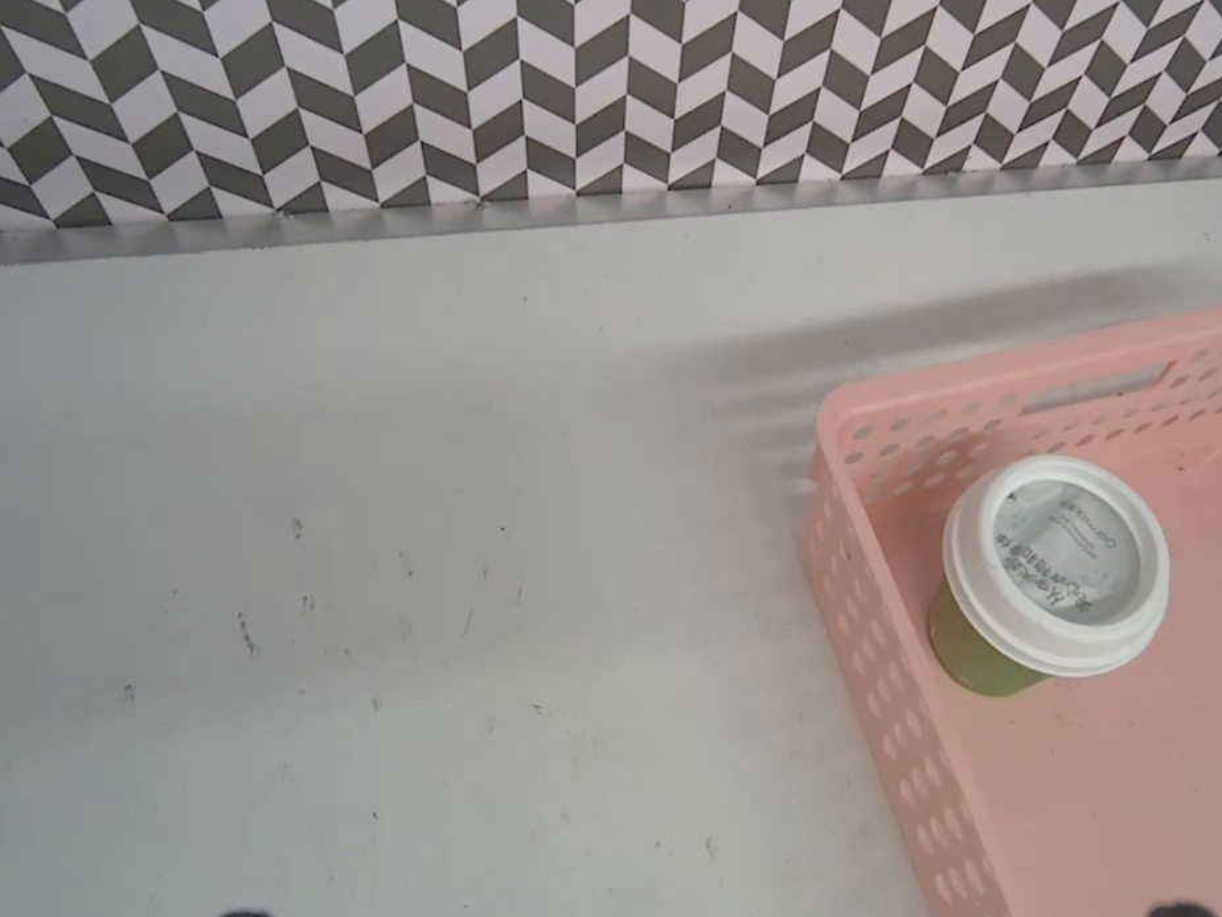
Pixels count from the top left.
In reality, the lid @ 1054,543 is 7 cm wide.
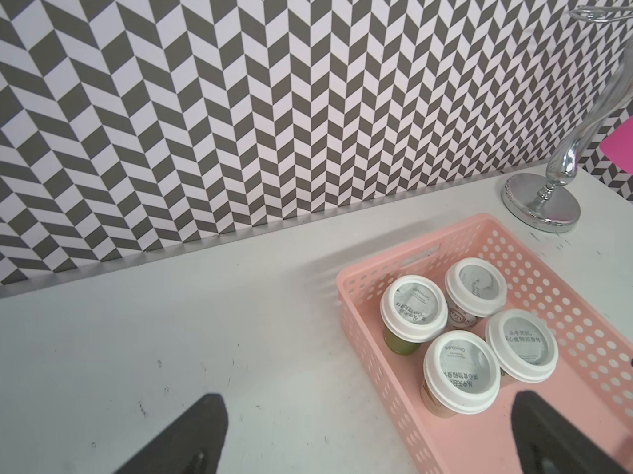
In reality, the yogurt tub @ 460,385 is 7 cm wide.
